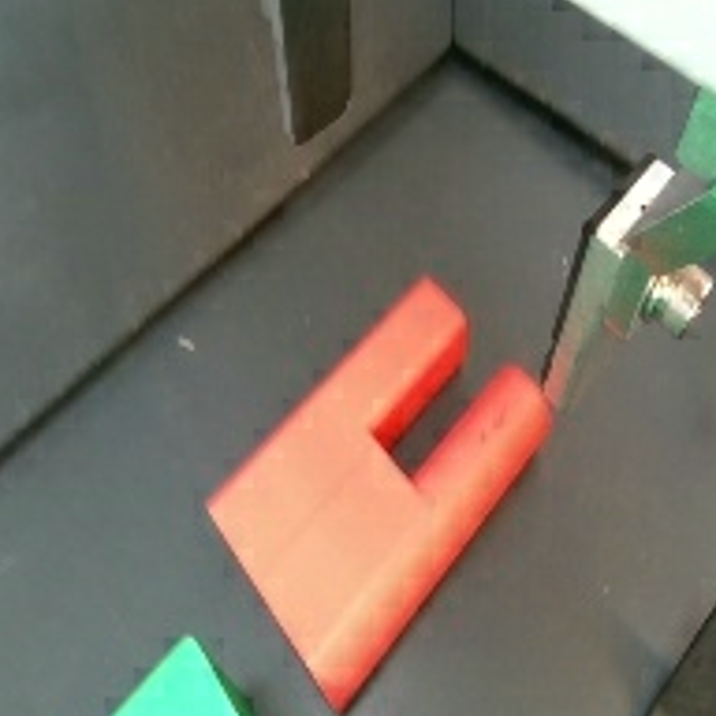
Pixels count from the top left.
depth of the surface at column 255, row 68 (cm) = 25.8
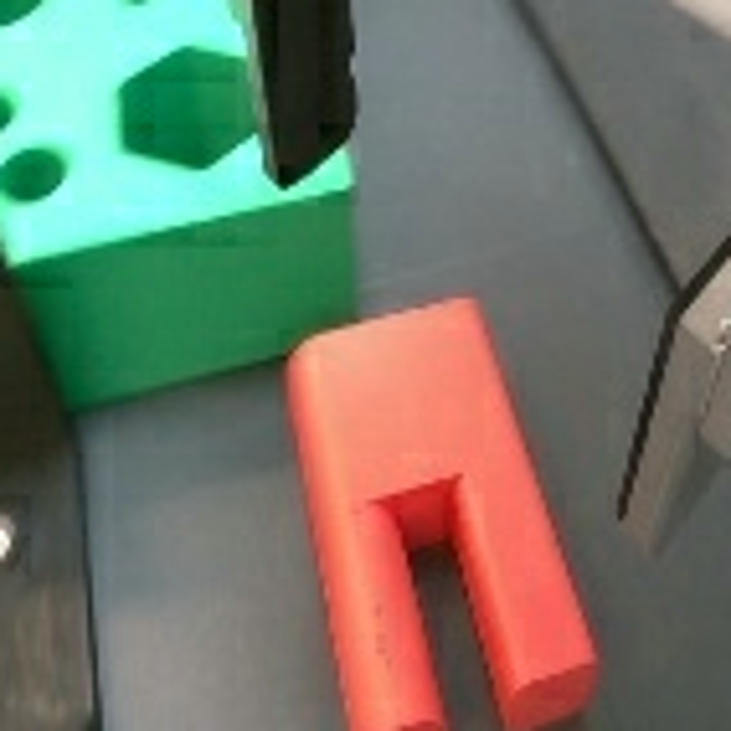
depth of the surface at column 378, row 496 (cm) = 21.9
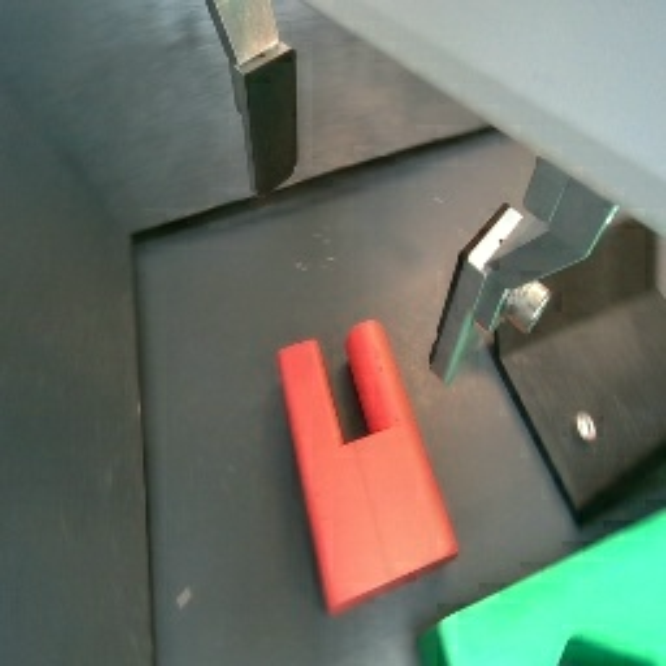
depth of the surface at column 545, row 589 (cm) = 14.7
